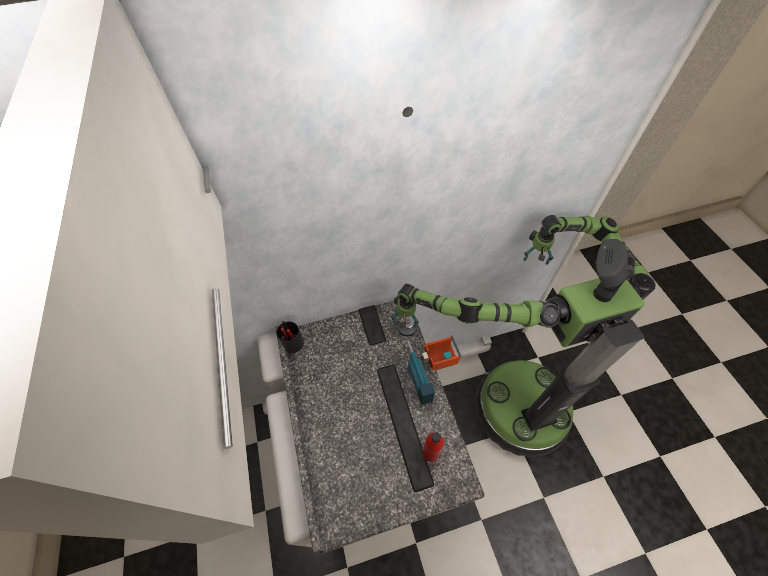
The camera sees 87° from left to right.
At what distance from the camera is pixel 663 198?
124.71 inches

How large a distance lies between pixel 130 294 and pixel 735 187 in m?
4.37

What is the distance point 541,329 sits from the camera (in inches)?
116.98

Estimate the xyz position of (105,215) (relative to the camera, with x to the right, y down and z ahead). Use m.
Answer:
(-0.365, -0.095, 0.533)

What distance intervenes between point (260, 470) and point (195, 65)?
2268mm

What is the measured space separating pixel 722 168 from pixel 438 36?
3.14 m

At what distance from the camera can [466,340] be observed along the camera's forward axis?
2.80m

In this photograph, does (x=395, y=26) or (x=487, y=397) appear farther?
(x=487, y=397)

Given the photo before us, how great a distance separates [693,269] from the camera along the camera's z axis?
323.9cm

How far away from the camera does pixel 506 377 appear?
2.53 m

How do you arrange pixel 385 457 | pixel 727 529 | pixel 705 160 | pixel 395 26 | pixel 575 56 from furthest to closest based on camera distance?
pixel 705 160, pixel 727 529, pixel 385 457, pixel 575 56, pixel 395 26

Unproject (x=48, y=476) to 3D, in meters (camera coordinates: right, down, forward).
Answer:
(-0.271, 0.152, 0.329)

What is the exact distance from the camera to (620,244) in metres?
1.41

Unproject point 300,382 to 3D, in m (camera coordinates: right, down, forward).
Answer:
(-0.380, 0.431, 1.853)

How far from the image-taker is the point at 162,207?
0.76m

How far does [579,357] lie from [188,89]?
1684 millimetres

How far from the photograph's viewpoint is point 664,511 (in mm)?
2322

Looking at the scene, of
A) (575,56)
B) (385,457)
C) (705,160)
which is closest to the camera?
(575,56)

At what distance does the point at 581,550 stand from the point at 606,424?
0.75 m

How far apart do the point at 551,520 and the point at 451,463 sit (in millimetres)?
1124

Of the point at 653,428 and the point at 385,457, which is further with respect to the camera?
the point at 653,428

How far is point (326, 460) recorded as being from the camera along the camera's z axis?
1.67 metres

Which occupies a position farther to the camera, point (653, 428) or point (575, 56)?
point (653, 428)
